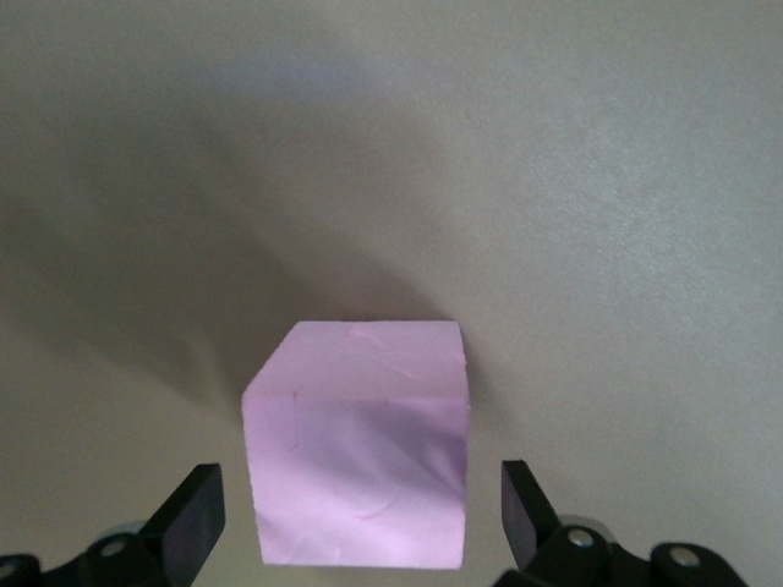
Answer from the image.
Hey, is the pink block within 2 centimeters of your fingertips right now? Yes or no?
no
